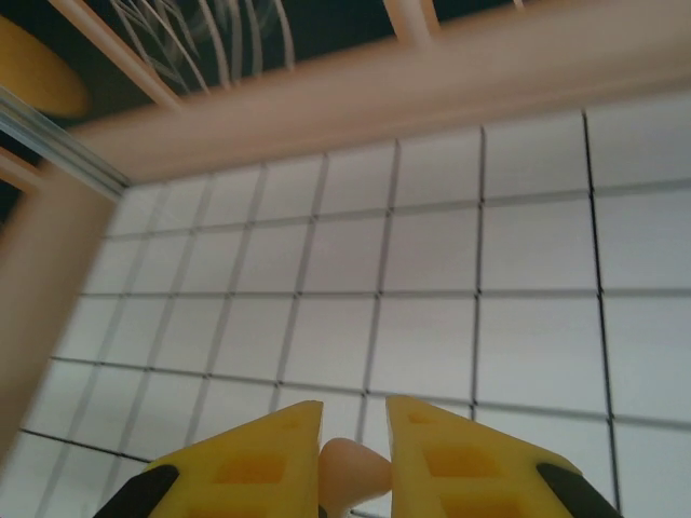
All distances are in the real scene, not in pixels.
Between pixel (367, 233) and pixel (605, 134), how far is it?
Roughly 256 mm.
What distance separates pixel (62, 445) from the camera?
Roughly 542 mm.
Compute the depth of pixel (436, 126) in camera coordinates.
Roughly 507 mm.
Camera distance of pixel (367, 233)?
Roughly 482 mm.
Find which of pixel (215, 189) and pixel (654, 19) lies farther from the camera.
Pixel (215, 189).
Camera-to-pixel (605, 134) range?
Roughly 412 mm.
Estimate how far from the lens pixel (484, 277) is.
Roughly 402 mm.
